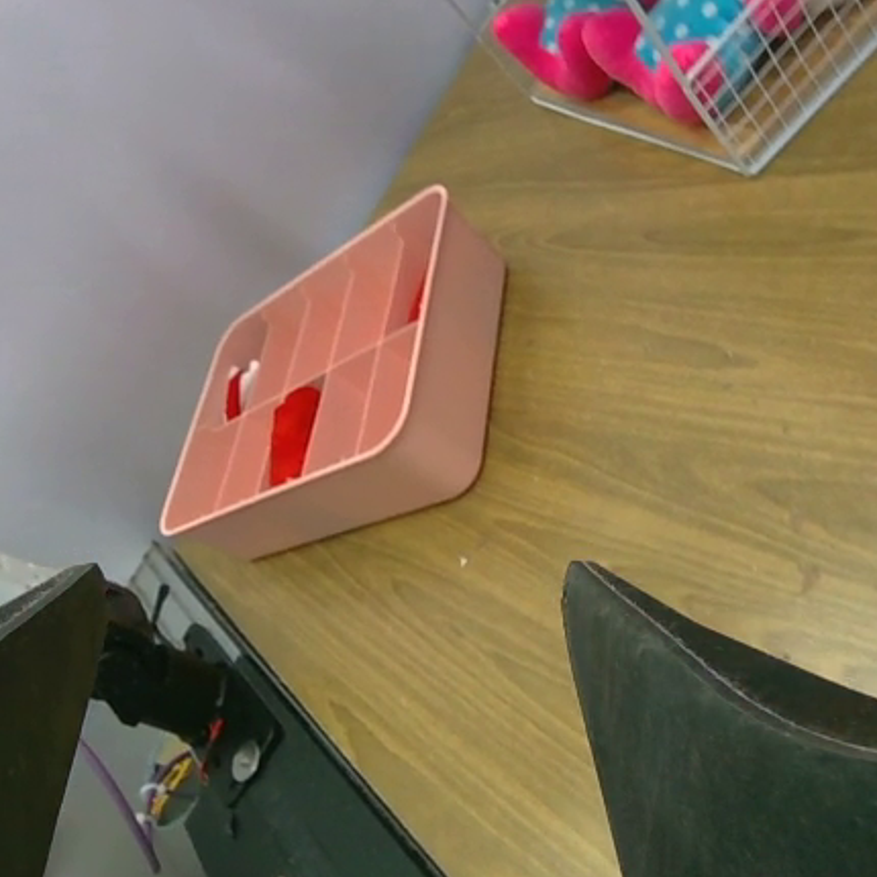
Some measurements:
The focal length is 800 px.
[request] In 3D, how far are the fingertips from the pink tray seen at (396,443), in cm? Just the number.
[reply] 34.5
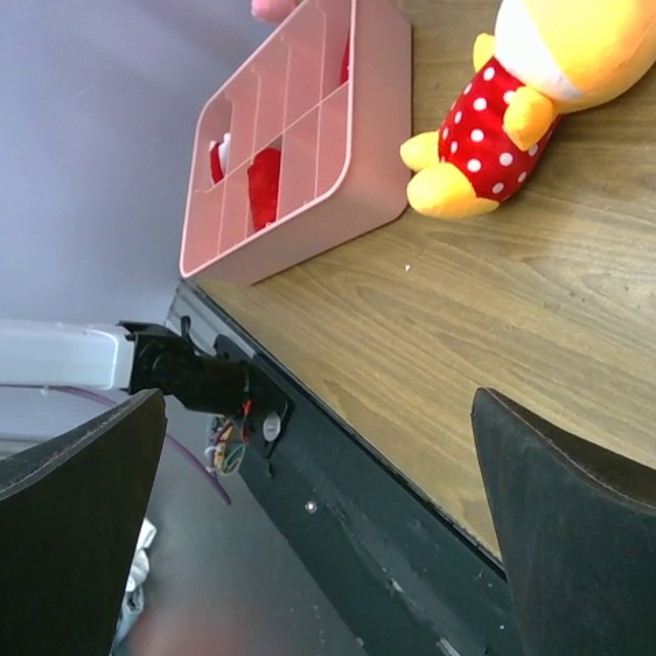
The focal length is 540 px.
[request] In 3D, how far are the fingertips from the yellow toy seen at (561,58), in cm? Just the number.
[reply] 25.3
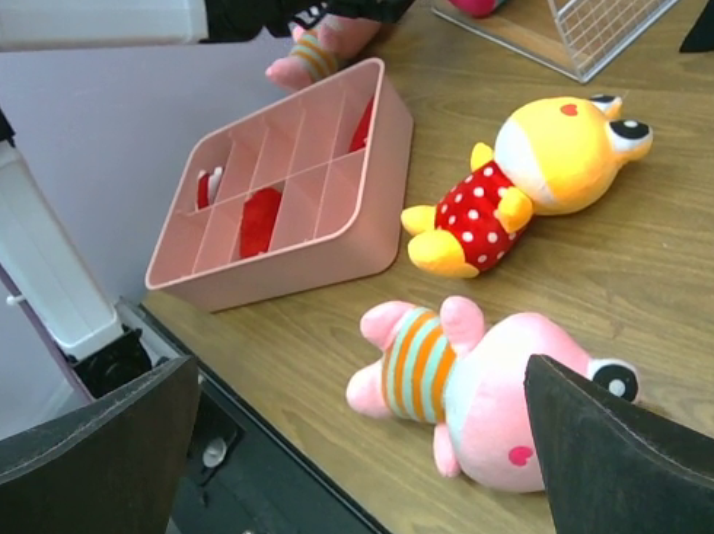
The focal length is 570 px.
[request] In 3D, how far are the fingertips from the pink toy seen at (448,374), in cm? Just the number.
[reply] 25.2
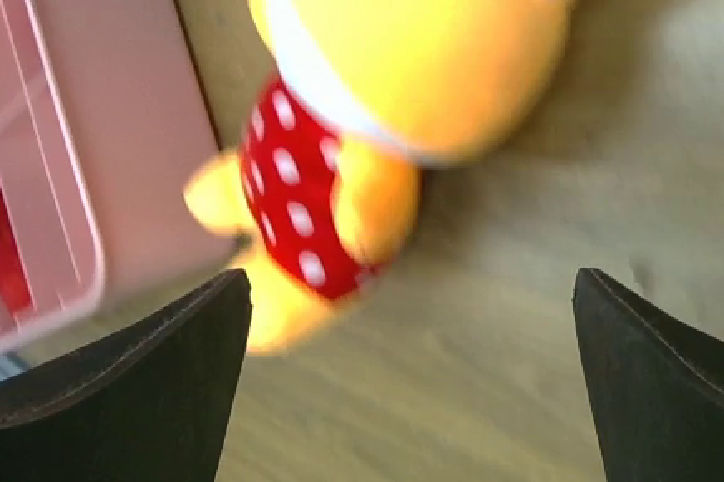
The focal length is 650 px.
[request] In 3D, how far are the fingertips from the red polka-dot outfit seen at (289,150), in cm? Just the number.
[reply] 9.2
